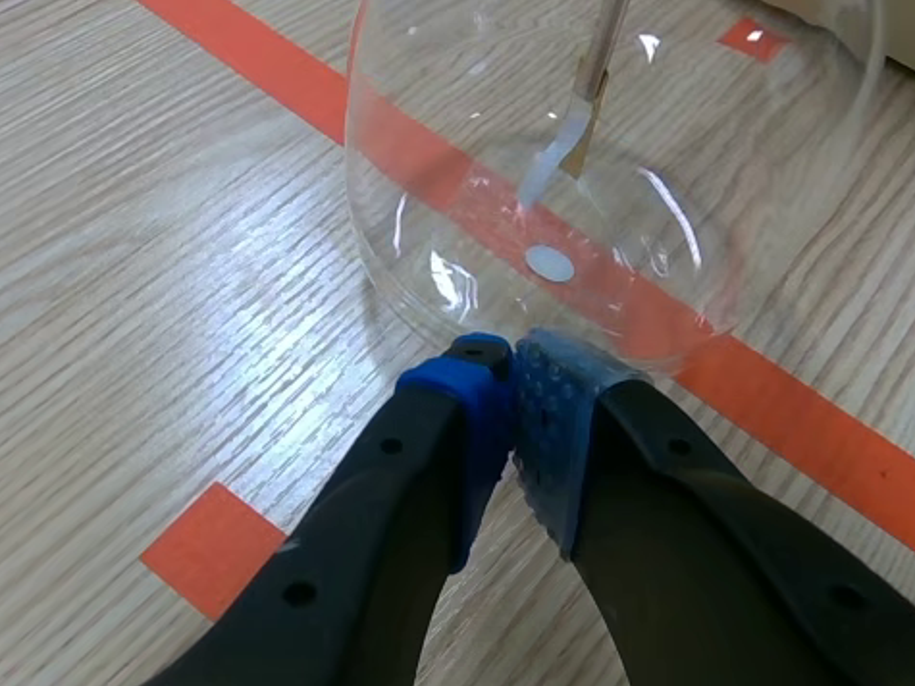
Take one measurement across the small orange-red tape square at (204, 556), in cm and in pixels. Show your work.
Real size ~ 2.0 cm
Edge pixels: (176, 590), (248, 505)
Size in pixels = sqrt((248 - 176)**2 + (590 - 505)**2) = 111 px
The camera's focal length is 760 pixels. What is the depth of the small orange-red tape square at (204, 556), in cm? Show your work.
Depth = focal length * real size / size in pixels = 760 * 2.0 / 111 = 13.7 cm
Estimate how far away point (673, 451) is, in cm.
8.9
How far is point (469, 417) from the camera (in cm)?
10.4
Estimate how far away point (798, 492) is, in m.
0.16
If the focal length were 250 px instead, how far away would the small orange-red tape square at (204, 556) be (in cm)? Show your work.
Depth = focal length * real size / size in pixels = 250 * 2.0 / 111 = 4.5 cm
